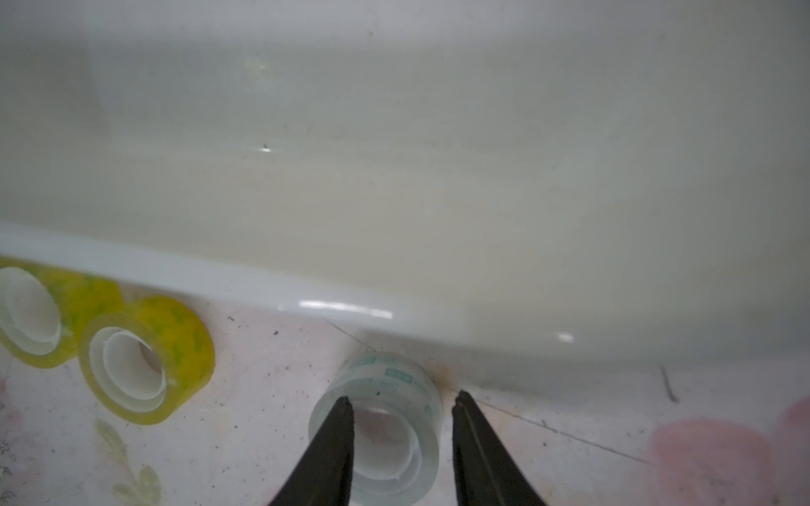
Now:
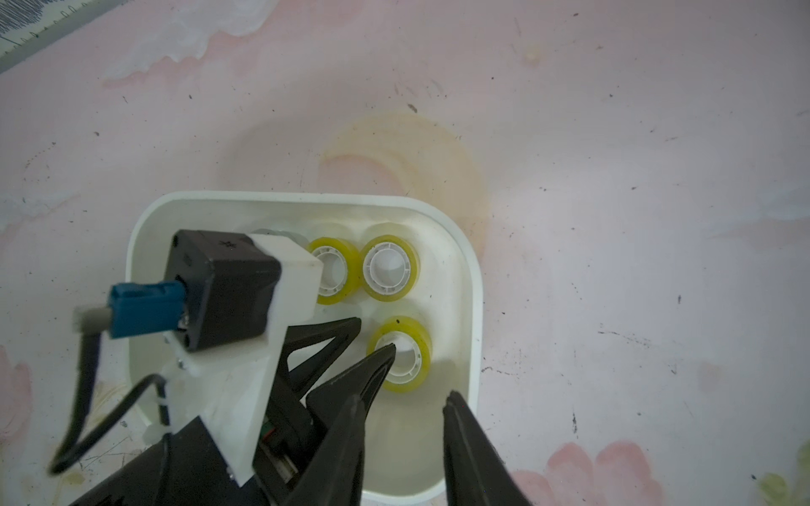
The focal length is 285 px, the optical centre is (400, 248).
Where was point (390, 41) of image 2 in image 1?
out of view
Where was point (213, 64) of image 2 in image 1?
out of view
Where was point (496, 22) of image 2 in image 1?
out of view
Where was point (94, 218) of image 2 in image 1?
out of view
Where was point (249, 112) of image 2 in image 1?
out of view
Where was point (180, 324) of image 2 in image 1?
moved
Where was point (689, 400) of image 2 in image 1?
out of view
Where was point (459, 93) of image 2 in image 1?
out of view
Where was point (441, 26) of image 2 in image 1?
out of view
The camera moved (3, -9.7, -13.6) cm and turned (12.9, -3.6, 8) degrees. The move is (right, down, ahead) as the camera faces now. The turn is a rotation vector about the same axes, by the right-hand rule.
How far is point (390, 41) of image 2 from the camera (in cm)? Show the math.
In image 1: out of view, so can't triangulate
Depth ≈ 23.1 cm
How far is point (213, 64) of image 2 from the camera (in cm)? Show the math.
In image 1: out of view, so can't triangulate
Depth ≈ 26.7 cm
